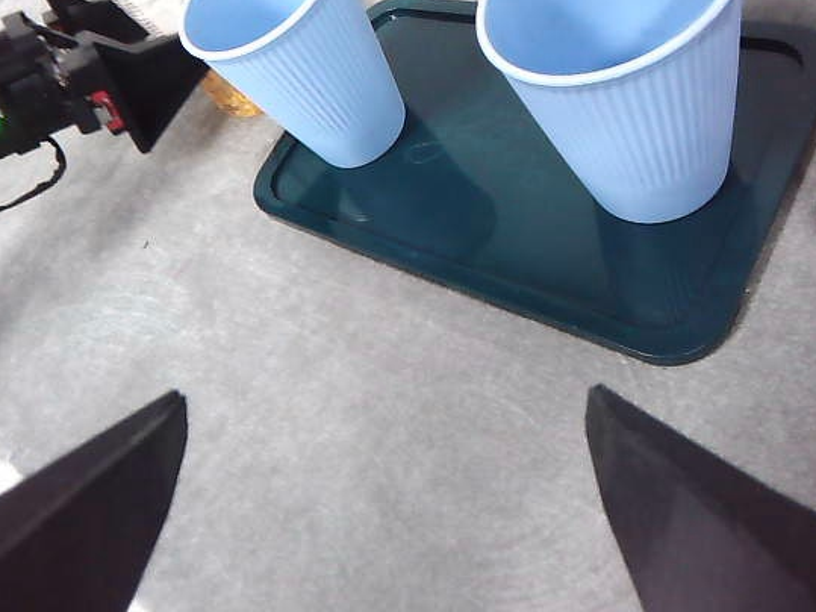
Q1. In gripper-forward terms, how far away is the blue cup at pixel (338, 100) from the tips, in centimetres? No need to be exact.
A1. 23cm

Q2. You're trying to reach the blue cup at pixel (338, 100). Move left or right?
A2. left

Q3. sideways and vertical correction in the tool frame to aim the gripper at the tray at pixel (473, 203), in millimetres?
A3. right by 43mm / down by 30mm

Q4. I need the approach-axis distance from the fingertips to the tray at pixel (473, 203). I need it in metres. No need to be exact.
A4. 0.22m

